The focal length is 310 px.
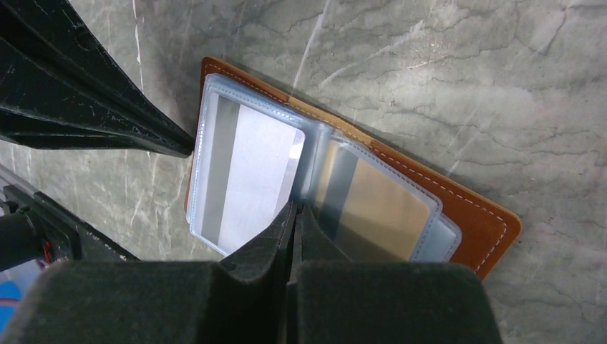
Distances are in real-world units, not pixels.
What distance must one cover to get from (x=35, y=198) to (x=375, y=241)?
1.502ft

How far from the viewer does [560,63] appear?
0.09 meters

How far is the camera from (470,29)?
100 millimetres

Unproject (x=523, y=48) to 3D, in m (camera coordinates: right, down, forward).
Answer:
(0.065, -0.037, 0.094)

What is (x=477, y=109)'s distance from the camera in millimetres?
104

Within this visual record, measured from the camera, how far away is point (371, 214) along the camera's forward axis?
130 mm

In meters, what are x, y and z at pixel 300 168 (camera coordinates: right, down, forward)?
(-0.004, -0.001, 0.141)

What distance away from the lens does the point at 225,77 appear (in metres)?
0.15

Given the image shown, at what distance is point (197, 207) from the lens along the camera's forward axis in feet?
0.58

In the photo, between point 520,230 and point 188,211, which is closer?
point 520,230

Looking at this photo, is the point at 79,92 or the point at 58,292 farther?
the point at 79,92

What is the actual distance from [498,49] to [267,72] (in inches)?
3.74

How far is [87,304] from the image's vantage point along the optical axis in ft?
0.10

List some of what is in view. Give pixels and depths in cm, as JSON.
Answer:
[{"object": "tan-looking card", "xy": [379, 208], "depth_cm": 12.8}]

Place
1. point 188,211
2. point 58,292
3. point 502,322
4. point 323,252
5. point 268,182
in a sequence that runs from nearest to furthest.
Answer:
point 58,292 → point 323,252 → point 502,322 → point 268,182 → point 188,211

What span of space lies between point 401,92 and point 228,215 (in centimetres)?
10.8

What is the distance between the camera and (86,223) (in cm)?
33.0

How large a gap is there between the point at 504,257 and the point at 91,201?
0.34 metres
